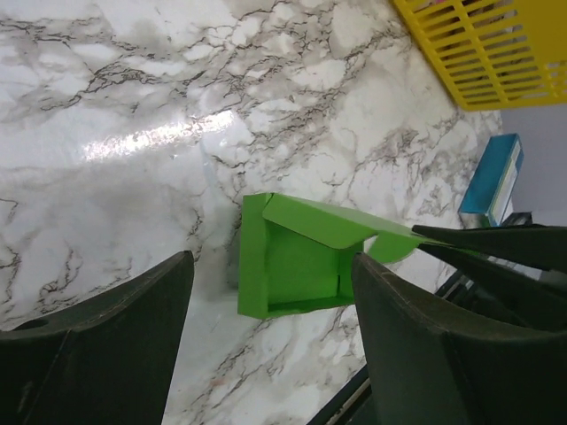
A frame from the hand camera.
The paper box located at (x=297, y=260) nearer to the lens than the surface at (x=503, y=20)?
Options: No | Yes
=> Yes
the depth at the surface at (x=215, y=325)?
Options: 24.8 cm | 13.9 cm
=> 24.8 cm
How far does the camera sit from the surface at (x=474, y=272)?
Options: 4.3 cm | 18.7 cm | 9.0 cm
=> 18.7 cm
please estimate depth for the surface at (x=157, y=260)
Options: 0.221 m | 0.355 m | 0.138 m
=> 0.221 m
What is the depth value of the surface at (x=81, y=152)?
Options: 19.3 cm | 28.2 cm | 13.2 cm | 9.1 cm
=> 19.3 cm
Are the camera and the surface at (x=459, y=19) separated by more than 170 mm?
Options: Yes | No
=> Yes
